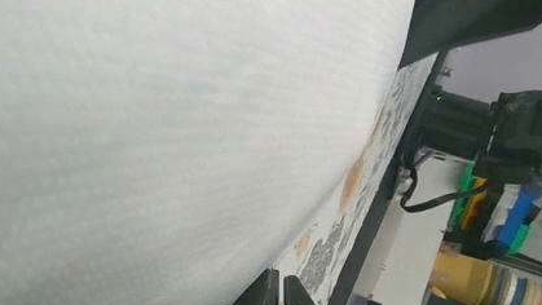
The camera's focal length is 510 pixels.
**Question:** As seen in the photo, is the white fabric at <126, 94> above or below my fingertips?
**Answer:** above

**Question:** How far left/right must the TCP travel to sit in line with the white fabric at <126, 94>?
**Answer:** 1.9 centimeters left

